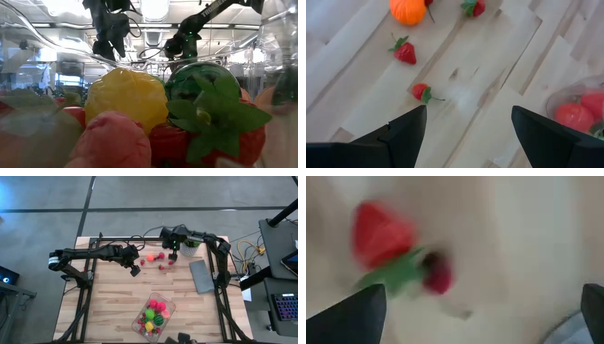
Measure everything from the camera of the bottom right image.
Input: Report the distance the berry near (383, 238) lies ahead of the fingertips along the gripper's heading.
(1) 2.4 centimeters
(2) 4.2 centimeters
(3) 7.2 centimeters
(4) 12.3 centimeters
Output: 2
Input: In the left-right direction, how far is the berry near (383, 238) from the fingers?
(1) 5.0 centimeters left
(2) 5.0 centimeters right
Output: 1
